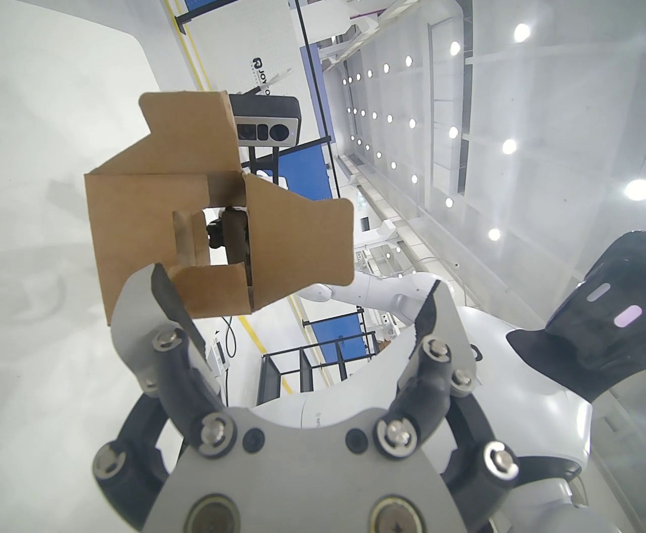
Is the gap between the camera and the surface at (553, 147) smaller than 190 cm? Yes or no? no
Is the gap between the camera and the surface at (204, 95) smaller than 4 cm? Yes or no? no
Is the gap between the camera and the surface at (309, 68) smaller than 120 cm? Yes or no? no
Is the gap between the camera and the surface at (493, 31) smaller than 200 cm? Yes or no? no
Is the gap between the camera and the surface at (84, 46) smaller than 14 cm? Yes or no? no
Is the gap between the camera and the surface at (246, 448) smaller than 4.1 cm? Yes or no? no
